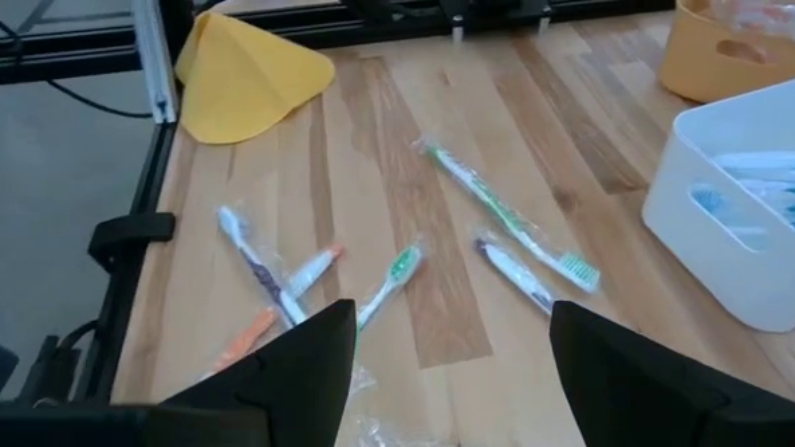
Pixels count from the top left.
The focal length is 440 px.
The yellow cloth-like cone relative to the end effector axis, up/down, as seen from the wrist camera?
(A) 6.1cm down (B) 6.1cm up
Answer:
B
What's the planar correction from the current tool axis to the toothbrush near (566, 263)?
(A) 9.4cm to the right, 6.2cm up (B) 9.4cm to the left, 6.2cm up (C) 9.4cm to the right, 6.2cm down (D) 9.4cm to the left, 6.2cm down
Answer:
C
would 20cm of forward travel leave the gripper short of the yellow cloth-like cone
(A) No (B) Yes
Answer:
B
